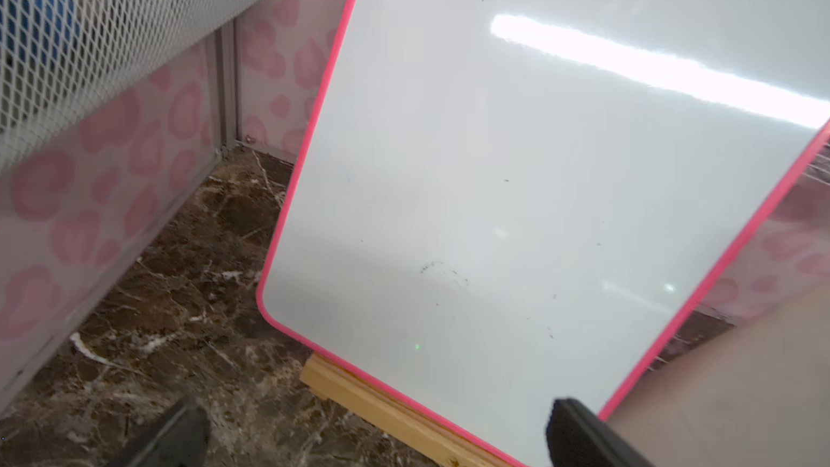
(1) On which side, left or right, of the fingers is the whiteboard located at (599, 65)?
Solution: Right.
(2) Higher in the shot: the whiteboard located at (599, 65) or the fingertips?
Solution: The whiteboard located at (599, 65).
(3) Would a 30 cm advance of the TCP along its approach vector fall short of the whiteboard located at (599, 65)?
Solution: No.
